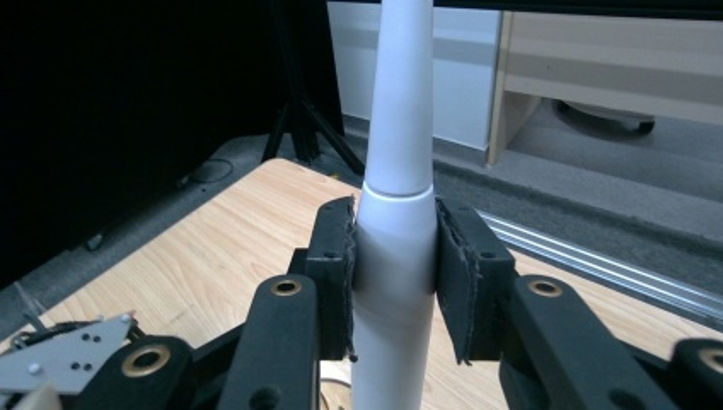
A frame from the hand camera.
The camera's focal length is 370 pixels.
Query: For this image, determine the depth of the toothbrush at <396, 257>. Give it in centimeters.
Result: 8.7
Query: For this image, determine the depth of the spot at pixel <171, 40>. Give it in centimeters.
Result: 124.4
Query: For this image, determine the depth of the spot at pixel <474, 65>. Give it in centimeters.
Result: 127.9
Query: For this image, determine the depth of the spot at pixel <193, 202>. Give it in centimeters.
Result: 148.7
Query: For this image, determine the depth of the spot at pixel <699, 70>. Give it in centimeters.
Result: 94.6
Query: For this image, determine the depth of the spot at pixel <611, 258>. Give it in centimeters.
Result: 106.5
